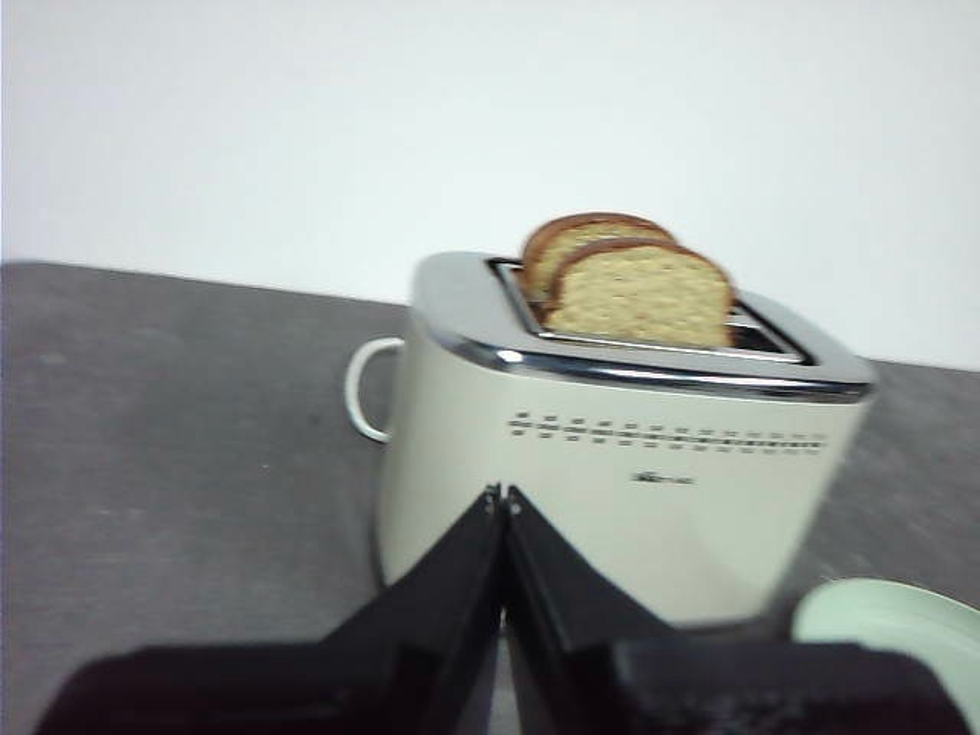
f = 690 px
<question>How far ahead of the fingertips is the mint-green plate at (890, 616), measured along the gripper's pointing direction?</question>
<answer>25.4 centimetres</answer>
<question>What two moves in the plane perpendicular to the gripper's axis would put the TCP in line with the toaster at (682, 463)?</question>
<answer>8.9 centimetres right / 9.2 centimetres down</answer>
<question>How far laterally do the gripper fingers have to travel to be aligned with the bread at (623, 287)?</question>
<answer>6.3 centimetres right</answer>
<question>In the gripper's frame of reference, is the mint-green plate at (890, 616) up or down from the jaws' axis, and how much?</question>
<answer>23.8 centimetres down</answer>
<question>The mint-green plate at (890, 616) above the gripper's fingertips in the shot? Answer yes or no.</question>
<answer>no</answer>
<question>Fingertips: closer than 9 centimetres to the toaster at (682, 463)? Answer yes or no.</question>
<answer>no</answer>
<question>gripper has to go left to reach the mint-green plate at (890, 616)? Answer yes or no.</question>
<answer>no</answer>
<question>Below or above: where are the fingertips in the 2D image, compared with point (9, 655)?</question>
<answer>above</answer>
